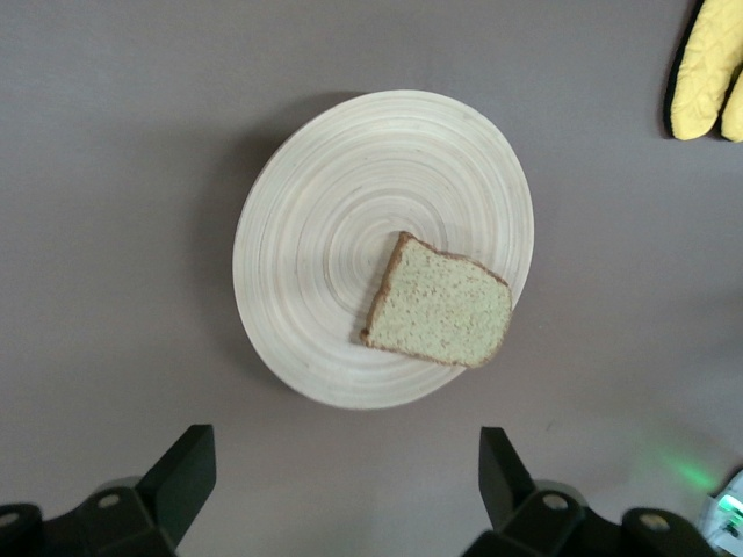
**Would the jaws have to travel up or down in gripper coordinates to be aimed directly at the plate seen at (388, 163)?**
up

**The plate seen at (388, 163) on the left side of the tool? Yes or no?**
no

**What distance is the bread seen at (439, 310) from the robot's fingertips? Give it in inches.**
11.9 inches

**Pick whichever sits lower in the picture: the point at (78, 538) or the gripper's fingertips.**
the point at (78, 538)

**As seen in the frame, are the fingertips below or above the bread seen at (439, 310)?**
below

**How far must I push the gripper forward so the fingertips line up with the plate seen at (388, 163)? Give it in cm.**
25.5 centimeters

